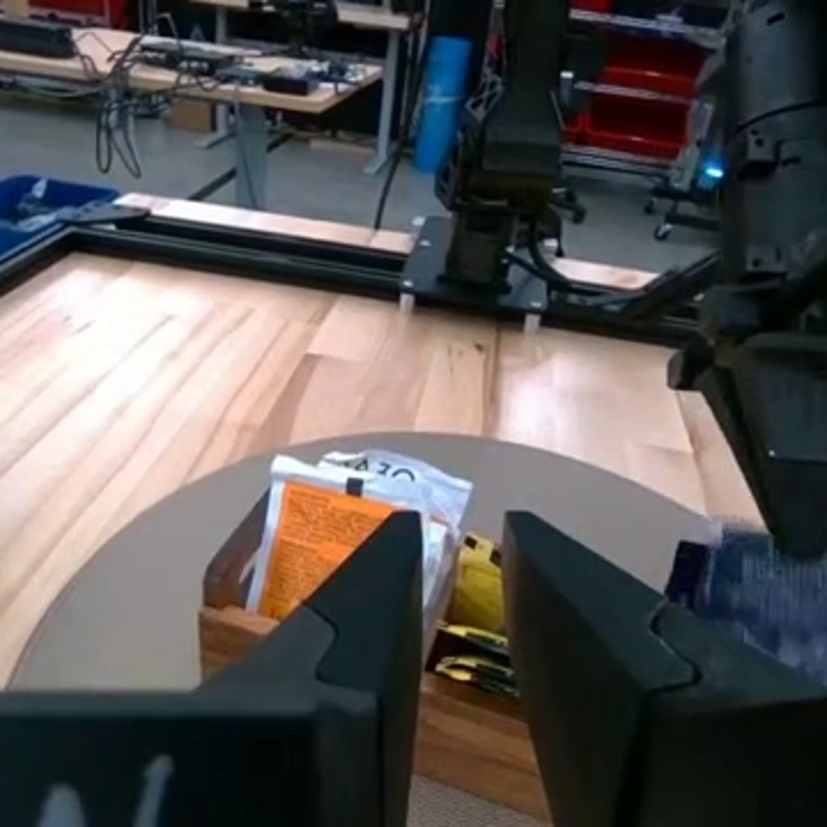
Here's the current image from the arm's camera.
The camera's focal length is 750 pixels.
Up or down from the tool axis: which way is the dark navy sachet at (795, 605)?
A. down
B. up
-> A.
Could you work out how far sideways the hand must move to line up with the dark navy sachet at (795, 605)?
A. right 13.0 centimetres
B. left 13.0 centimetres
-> A.
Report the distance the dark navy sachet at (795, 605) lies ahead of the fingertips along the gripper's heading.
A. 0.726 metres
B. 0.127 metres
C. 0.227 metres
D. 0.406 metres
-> B.
